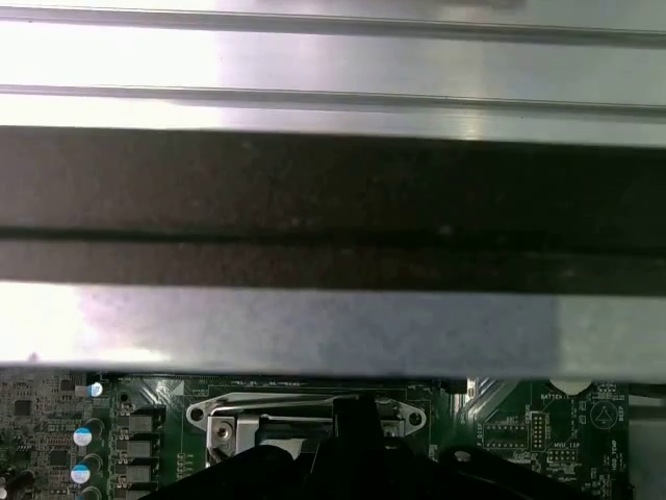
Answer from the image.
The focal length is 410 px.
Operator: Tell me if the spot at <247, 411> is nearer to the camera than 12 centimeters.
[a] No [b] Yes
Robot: [a] No
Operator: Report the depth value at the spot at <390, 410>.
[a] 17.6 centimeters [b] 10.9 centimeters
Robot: [a] 17.6 centimeters
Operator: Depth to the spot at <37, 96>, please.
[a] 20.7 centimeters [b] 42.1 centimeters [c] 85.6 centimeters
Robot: [a] 20.7 centimeters
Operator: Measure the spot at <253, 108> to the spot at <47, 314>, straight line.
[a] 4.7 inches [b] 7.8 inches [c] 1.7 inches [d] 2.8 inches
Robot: [b] 7.8 inches
